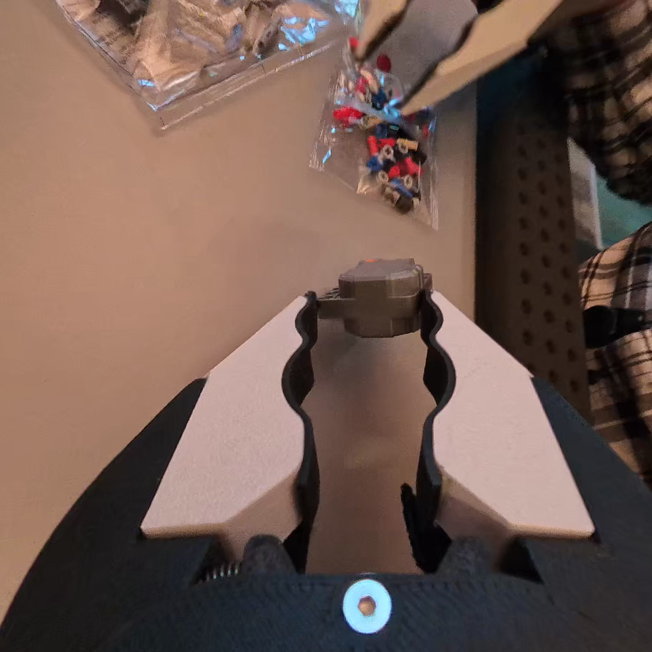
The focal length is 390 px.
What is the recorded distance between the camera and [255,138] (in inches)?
8.14

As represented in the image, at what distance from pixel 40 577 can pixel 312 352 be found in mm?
137

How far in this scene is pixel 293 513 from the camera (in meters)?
0.072

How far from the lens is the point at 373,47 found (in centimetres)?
18.6

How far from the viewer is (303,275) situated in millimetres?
199

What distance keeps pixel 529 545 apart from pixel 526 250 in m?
0.251

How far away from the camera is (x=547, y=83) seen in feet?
1.092

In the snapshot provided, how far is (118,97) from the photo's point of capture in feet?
0.595

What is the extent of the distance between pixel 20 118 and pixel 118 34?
0.058 m

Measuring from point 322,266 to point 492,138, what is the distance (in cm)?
18.8

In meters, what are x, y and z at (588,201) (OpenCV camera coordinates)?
(1.330, -0.624, 1.829)

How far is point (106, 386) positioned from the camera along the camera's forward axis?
5.95 inches

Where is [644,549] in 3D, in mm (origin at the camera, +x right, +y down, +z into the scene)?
(48, 34, 52)

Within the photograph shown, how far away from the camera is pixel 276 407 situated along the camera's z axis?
0.086m

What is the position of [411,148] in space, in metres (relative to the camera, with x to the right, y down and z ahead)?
(0.056, -0.111, 0.245)

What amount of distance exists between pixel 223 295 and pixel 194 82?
105mm

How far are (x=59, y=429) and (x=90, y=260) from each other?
63mm

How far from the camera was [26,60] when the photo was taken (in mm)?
169
